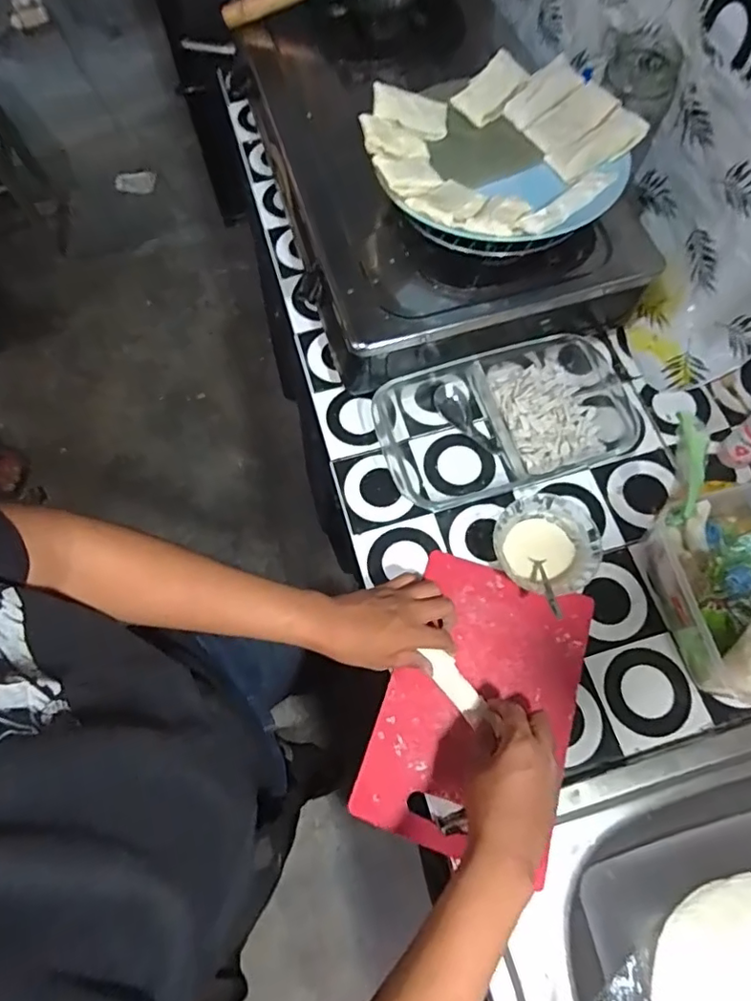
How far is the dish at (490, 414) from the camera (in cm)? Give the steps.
Opposite edges: (382, 455), (624, 386)
Actual size ≈ 30.6 cm
Size in the image = √((624 − 382)² + (455 − 386)²) = 252 px
Focal length ≈ 540 px
Depth = focal length × actual size / size in the image = 540 × 30.6 / 252 = 65.6 cm
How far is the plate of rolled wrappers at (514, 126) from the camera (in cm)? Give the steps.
Opposite edges: (361, 129), (648, 129)
Actual size ≈ 32.1 cm
Size in the image = 648 − 361 = 287 px
Depth = focal length × actual size / size in the image = 540 × 32.1 / 287 = 60.4 cm
